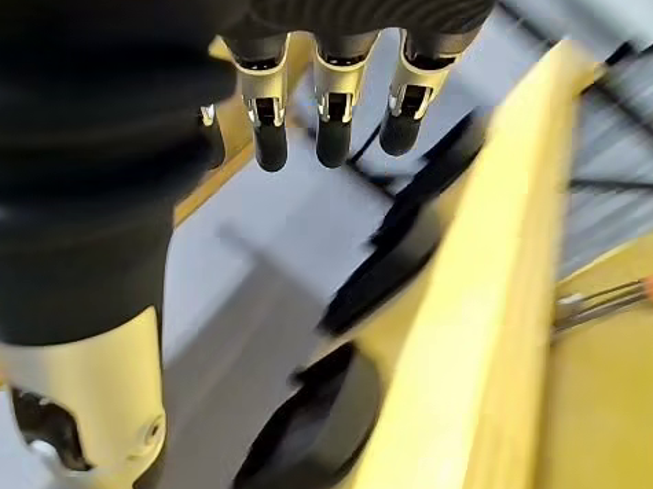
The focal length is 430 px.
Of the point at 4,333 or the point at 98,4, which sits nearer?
the point at 98,4

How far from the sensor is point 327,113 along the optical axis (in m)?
0.183

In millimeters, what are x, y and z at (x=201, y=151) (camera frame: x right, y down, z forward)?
(-20, -15, 68)

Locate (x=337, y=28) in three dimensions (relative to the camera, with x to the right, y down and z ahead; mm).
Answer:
(2, -42, 85)

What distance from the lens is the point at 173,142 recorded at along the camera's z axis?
63 millimetres

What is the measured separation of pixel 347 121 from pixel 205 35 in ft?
0.444

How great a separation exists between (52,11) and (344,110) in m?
0.147

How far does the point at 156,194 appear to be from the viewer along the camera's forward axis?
6.4 centimetres

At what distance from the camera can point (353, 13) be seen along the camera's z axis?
0.265 feet

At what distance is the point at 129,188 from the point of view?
6.1cm

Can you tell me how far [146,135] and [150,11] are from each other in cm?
1.6

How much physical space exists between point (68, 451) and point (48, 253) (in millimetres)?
49

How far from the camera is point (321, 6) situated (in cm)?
7.7

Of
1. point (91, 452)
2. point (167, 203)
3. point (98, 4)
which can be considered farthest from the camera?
point (91, 452)

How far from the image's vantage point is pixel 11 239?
0.056m

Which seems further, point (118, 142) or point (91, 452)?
point (91, 452)

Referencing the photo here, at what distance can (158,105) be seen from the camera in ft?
0.184

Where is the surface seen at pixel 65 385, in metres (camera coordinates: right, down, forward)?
(-0.047, 0.026, 0.078)

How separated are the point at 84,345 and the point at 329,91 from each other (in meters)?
0.132

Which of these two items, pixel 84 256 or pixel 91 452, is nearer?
pixel 84 256

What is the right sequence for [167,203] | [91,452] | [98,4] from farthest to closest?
1. [91,452]
2. [167,203]
3. [98,4]

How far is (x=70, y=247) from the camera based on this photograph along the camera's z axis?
0.061m
